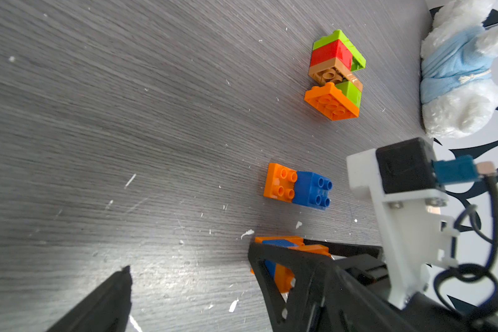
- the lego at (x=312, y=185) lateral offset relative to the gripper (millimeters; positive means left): -84
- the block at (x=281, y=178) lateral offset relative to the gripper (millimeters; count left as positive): -55
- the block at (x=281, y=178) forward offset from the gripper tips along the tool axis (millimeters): 115
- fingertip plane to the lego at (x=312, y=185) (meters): 0.110
